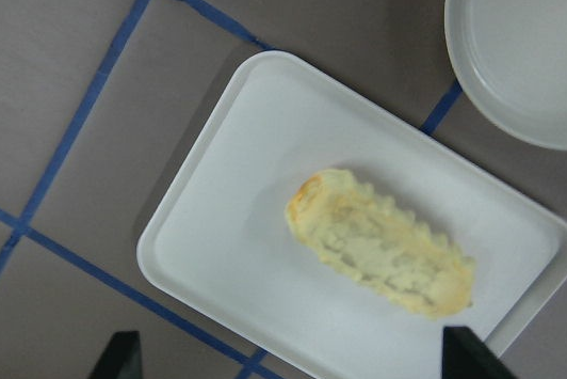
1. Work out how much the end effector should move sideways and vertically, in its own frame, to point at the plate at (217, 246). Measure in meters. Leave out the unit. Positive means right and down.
-0.041, 0.043
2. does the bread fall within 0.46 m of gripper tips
yes
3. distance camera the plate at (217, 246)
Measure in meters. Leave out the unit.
0.417
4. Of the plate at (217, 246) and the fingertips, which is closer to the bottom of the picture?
the fingertips
